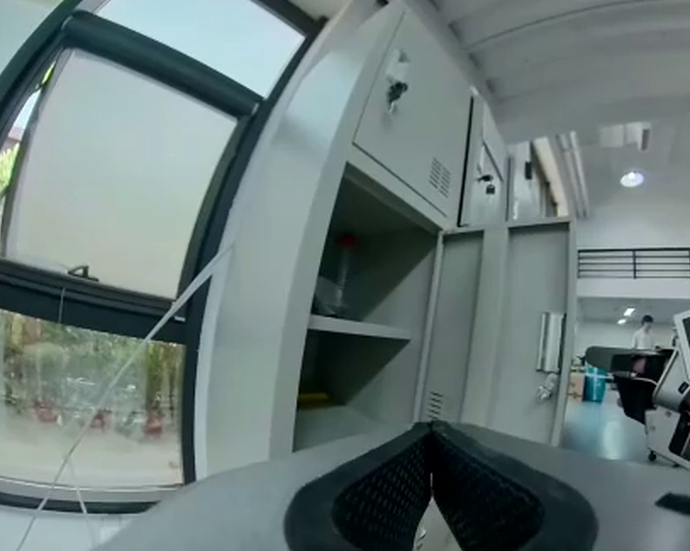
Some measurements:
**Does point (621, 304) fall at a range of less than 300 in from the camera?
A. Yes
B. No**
A. Yes

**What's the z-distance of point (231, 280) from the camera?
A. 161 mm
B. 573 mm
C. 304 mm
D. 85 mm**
B. 573 mm

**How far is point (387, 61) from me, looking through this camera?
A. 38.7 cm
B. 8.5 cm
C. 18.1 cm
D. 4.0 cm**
A. 38.7 cm

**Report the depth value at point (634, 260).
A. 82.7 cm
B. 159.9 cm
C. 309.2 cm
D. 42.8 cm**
C. 309.2 cm

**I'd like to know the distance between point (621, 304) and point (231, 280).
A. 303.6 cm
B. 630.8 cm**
B. 630.8 cm

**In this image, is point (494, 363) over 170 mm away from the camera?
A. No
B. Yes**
B. Yes

